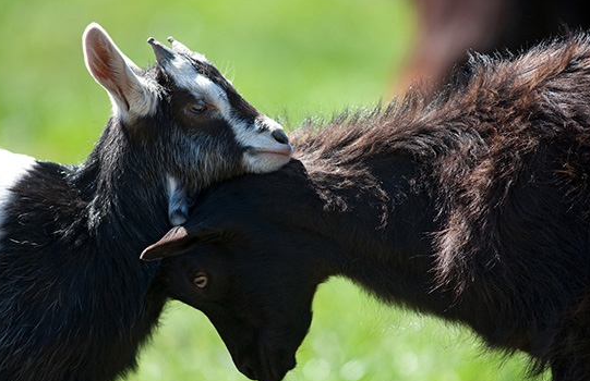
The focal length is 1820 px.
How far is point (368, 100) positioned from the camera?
61.3ft

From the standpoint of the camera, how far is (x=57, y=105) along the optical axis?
18.8 m

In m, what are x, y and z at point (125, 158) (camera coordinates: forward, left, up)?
(6.64, 0.62, 0.12)

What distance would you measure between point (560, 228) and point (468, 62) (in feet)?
4.17

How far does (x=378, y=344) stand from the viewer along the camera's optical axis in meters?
10.9

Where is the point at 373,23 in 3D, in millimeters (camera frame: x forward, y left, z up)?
(26517, -1143, 2437)

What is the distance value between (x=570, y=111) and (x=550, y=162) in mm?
202

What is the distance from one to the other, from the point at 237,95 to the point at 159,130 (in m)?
0.34

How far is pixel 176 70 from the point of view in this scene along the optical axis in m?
6.64

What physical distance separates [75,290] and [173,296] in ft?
1.45

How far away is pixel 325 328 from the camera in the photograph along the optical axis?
1164cm

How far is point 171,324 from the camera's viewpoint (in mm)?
11952

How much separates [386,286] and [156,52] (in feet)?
3.98

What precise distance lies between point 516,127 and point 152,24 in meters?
17.3

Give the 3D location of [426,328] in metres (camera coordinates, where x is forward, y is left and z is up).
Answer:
(7.31, -0.53, -0.55)

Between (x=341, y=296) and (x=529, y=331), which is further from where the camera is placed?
(x=341, y=296)

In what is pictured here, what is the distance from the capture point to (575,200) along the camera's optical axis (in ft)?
20.6

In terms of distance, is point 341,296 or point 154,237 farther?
point 341,296

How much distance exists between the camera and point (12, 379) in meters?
6.60

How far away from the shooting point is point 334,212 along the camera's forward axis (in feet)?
21.8
